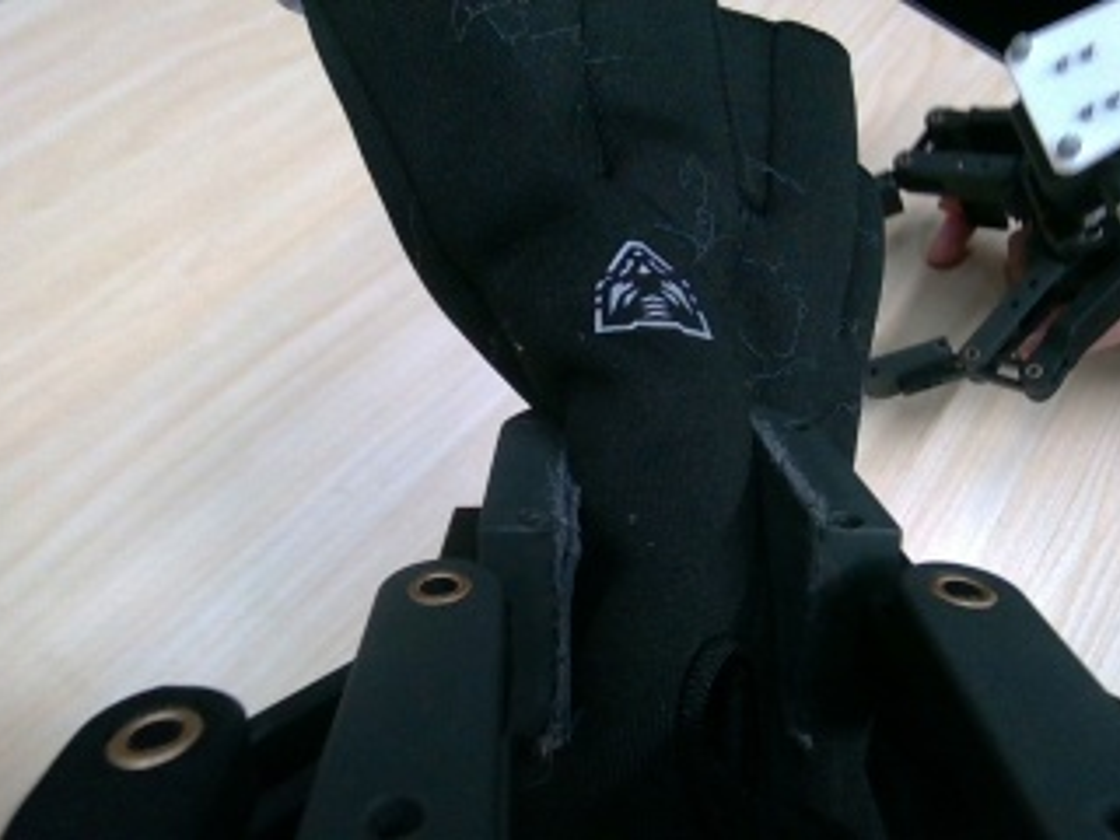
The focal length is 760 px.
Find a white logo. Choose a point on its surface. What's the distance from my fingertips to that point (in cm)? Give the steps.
Where the fingertips would meet: pixel (653, 470), depth ≈ 11.4 cm
White logo: pixel (652, 295), depth ≈ 9.3 cm
Ahead = object depth − fingertip depth = 9.3 − 11.4 = -2.1 cm
Right of the fingertips ≈ -0.2 cm
Down from the fingertips ≈ -2.3 cm
Straight-line distance = √(ahead² + right² + down²) = √((-2.1)² + (-0.2)² + (-2.3)²) = 3.1 cm
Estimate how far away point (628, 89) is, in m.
0.10
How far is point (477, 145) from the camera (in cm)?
9.6
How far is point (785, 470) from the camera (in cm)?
8.6
